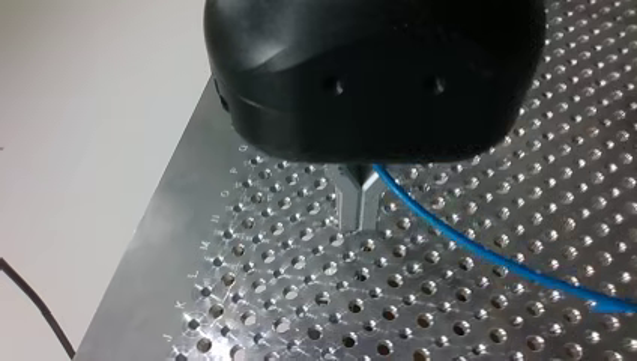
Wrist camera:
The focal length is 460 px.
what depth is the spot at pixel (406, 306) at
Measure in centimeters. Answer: 27.0 cm
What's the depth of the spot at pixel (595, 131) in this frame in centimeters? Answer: 32.6 cm
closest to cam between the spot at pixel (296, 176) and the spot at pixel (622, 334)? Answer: The spot at pixel (622, 334)
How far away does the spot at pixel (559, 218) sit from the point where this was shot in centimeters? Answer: 29.2 cm
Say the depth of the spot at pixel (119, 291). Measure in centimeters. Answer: 28.2 cm
